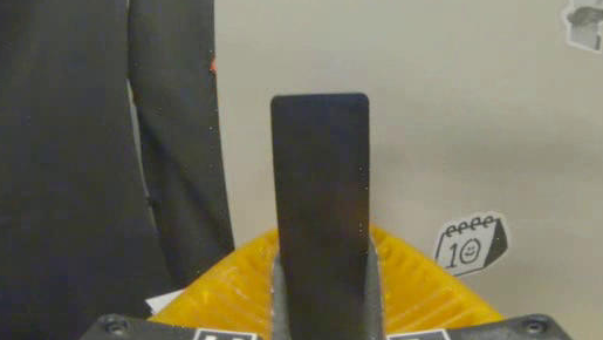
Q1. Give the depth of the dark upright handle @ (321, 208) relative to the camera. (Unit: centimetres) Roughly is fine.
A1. about 12 cm

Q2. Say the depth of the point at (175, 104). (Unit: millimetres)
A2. about 1130 mm

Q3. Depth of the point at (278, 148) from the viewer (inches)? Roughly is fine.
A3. about 5 in

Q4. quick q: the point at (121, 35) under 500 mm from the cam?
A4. no

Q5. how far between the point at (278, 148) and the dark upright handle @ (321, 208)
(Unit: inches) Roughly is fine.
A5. about 1 in

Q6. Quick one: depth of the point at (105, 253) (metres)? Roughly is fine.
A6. about 1.09 m

